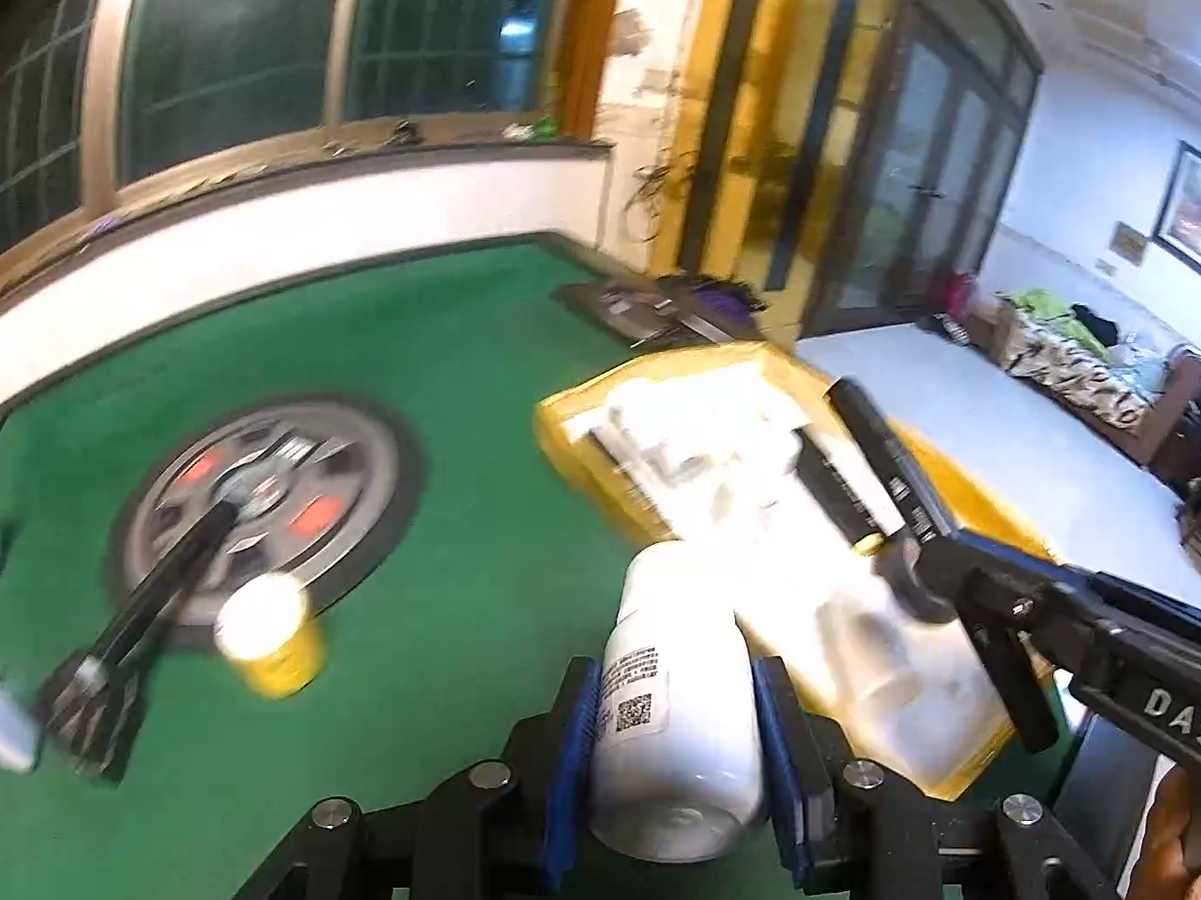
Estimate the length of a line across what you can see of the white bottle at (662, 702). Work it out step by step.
Physical span ≈ 2.9 cm
Edge pixels: (600, 702), (753, 702)
Span in pixels = 753 - 600 = 153 px
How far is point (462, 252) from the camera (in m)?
0.601
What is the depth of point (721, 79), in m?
1.158
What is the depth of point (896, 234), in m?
2.586
